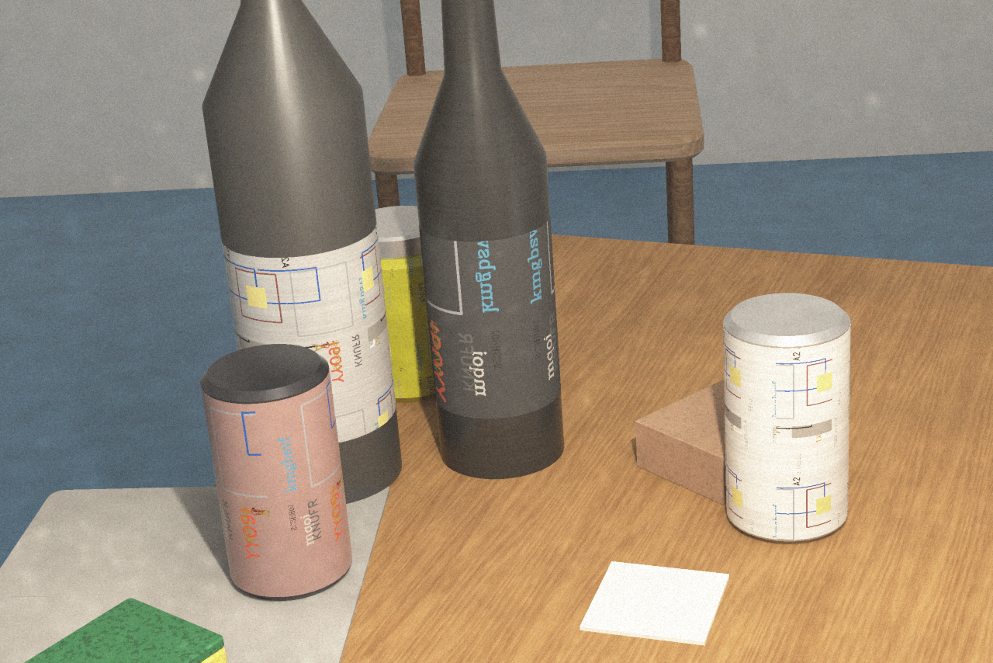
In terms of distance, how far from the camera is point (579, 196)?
331.6cm

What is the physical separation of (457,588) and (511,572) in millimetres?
32

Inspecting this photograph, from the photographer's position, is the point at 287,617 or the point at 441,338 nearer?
the point at 287,617

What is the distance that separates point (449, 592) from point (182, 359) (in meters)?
1.91

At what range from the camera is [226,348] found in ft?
8.96

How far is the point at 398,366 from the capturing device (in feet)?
3.50

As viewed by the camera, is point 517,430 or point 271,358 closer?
point 271,358

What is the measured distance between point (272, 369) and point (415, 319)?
224 millimetres

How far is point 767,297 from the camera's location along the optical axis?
88.7 cm

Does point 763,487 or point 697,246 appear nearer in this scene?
point 763,487

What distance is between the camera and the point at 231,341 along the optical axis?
9.044 feet

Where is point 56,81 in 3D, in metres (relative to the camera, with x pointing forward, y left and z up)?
(3.474, 0.927, 0.525)

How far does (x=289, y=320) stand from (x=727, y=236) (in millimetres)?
2212

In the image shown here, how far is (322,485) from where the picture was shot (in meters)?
0.85

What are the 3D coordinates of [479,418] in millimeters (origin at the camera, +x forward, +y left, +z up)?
(963, 10, -51)

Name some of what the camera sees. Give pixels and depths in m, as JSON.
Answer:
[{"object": "can", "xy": [278, 470], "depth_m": 0.832}]

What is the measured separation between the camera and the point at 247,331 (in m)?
0.93

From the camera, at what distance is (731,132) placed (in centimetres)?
341.9
